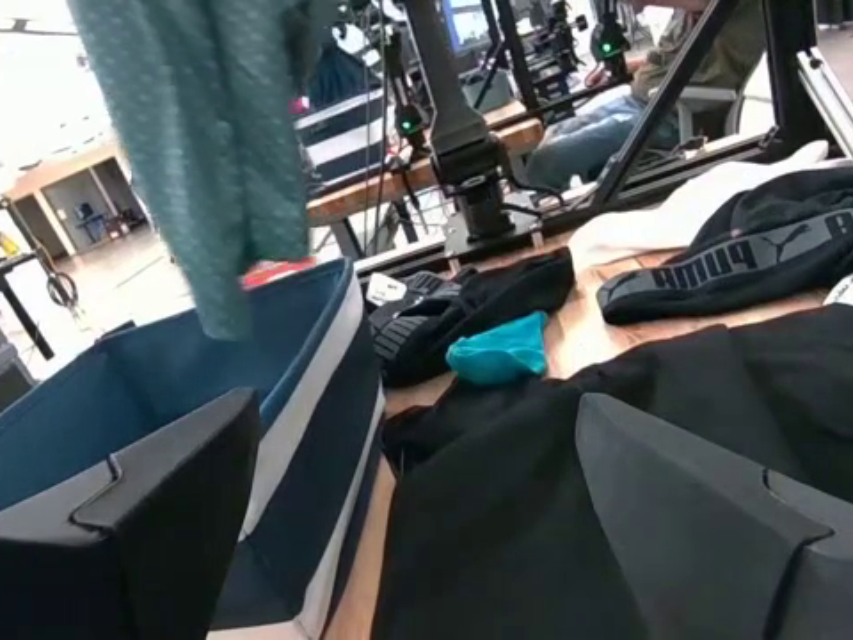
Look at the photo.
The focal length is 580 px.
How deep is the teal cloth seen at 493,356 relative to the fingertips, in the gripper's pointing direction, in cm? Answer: Along where the gripper points, the separation between its tips and the teal cloth seen at 493,356 is 28.9 cm.
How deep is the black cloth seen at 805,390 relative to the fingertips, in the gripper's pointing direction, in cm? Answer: Along where the gripper points, the separation between its tips and the black cloth seen at 805,390 is 11.3 cm.
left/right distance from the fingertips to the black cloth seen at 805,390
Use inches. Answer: Taken left-right from the claw, the black cloth seen at 805,390 is located 6.5 in right.
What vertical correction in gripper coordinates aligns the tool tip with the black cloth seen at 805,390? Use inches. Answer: For the arm to point straight at the black cloth seen at 805,390, its up/down shift in the tool frame is 1.9 in down.
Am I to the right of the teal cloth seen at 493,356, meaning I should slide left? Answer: Nope.
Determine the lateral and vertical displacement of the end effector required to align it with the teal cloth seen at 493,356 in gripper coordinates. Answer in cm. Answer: The alignment correction needed for the teal cloth seen at 493,356 in the tool frame is 7.2 cm right and 10.9 cm down.
